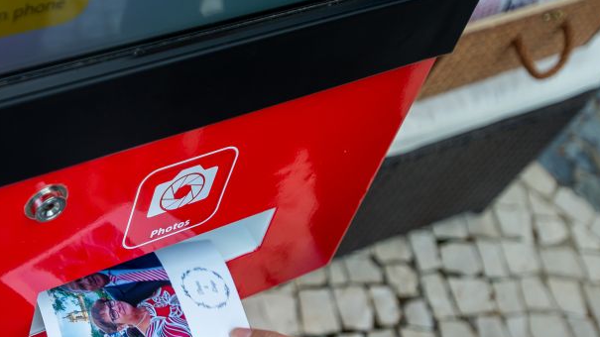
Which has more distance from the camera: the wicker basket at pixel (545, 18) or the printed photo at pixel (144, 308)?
wicker basket
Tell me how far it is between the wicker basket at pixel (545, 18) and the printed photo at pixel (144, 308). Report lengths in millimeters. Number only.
568
